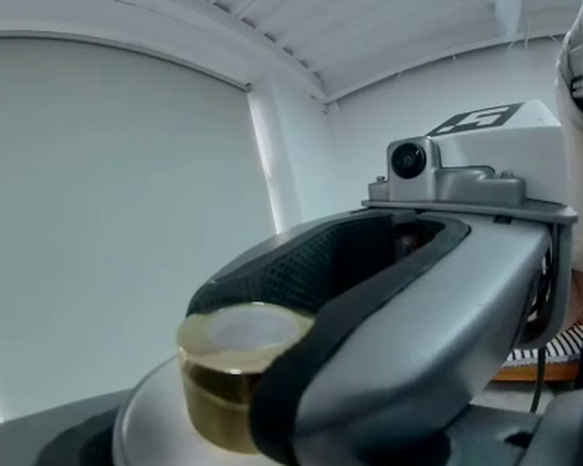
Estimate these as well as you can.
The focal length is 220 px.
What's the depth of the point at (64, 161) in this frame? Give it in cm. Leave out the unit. 65.3
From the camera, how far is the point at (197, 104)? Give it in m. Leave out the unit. 1.313
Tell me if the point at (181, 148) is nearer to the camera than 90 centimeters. nope
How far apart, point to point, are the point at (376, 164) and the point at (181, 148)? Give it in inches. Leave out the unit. 74.9
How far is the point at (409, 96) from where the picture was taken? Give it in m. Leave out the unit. 2.128
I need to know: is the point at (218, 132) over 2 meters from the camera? nope
